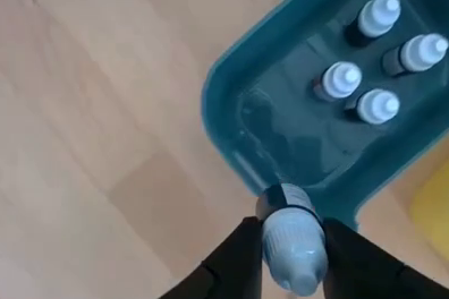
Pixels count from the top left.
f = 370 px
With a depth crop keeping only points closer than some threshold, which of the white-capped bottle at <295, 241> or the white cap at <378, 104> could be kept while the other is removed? The white-capped bottle.
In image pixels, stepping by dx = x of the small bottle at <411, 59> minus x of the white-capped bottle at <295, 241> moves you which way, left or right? Right.
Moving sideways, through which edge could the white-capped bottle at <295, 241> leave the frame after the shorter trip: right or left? Right.
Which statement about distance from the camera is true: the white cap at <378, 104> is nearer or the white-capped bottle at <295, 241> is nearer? The white-capped bottle is nearer.
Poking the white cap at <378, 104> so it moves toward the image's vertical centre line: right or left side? Right.
